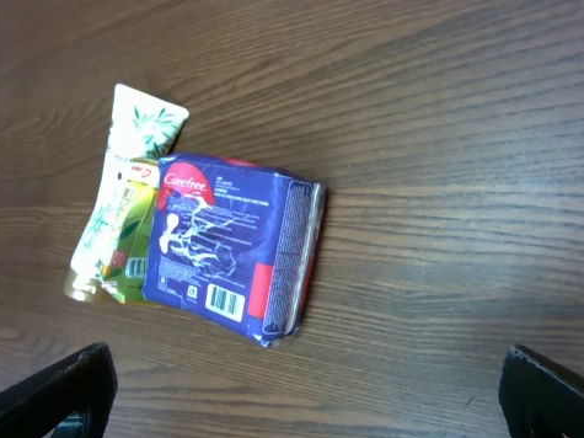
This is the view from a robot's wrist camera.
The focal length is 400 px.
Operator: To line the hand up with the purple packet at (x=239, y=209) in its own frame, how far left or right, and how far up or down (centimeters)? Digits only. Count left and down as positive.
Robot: [4.8, 4.0]
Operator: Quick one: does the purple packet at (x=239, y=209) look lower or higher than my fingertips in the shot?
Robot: higher
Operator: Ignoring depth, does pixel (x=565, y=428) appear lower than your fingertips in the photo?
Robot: yes
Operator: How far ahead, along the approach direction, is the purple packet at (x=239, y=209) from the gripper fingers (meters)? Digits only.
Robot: 0.188
